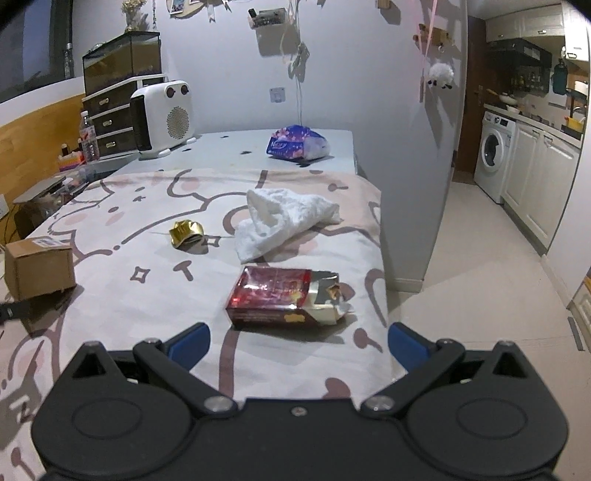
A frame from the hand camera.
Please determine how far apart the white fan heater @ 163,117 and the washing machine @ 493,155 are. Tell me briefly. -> About 2766 millimeters, straight-line.
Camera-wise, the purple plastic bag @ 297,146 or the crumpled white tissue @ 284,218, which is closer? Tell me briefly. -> It looks like the crumpled white tissue is nearer.
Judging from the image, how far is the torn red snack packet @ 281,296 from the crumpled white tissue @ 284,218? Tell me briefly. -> Somewhere around 106 millimeters.
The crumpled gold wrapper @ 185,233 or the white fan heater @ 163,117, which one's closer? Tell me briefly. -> The crumpled gold wrapper sits closer.
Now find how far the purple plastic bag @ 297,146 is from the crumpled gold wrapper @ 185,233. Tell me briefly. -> Roughly 358 millimeters in a straight line.
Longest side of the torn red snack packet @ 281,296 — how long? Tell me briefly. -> Maybe 93 millimeters.
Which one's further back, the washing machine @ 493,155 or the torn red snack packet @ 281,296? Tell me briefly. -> I think the washing machine.
